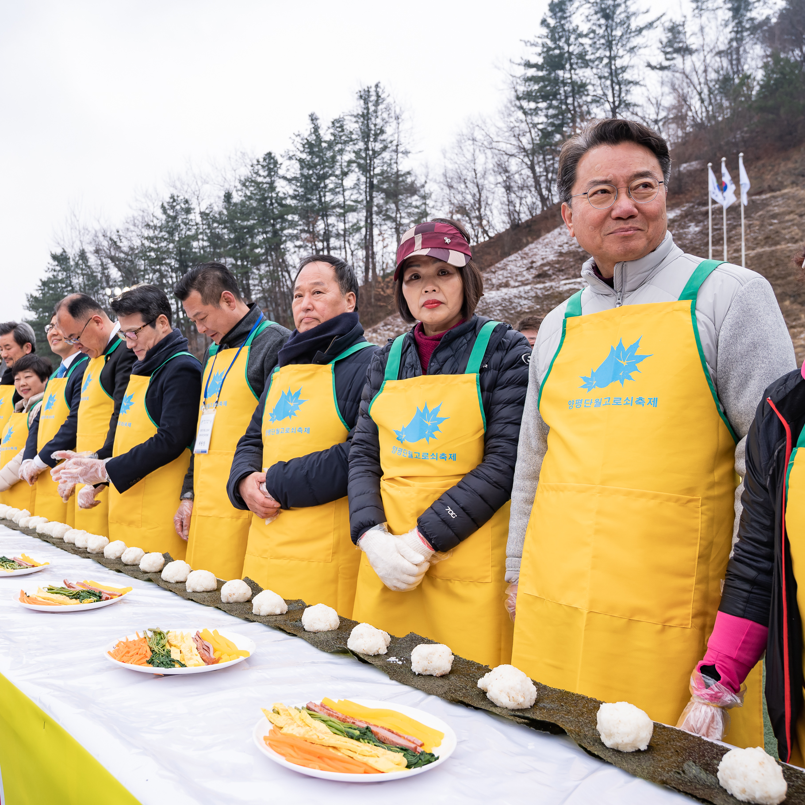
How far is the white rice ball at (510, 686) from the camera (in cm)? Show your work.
Opposite edges: (477, 686), (535, 687)
True size ~ 9.6 cm
Size in pixels = sqrt((535 - 477)**2 + (687 - 686)**2) = 58 px
Focal length ~ 630 px
Distance from the camera = focal length * true size / size in pixels = 630 * 9.6 / 58 = 104.3 cm
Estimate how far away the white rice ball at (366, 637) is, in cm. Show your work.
Opposite edges: (350, 633), (387, 648)
True size ~ 8.2 cm
Size in pixels = sqrt((387 - 350)**2 + (648 - 633)**2) = 40 px
Distance from the camera = focal length * true size / size in pixels = 630 * 8.2 / 40 = 129.2 cm
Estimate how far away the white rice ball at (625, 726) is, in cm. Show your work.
Opposite edges: (596, 727), (653, 727)
True size ~ 7.9 cm
Size in pixels = 653 - 596 = 57 px
Distance from the camera = focal length * true size / size in pixels = 630 * 7.9 / 57 = 87.3 cm
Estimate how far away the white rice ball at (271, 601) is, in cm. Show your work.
Opposite edges: (252, 604), (287, 604)
True size ~ 8.8 cm
Size in pixels = 287 - 252 = 35 px
Distance from the camera = focal length * true size / size in pixels = 630 * 8.8 / 35 = 158.4 cm
